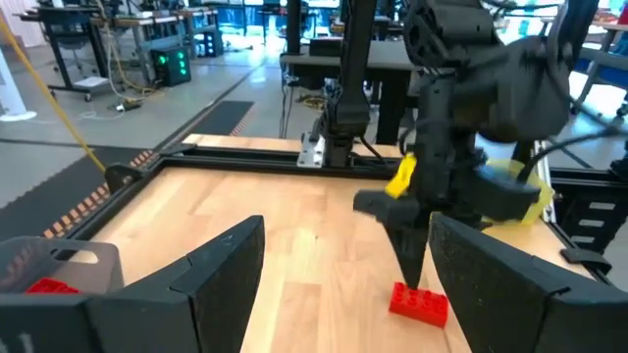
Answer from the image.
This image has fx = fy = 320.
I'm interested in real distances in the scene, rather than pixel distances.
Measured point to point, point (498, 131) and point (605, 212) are 610 millimeters apart.
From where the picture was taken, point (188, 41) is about 5130 millimeters away.
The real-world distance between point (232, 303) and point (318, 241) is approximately 407 millimeters.
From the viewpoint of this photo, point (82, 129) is 3023 millimeters away.
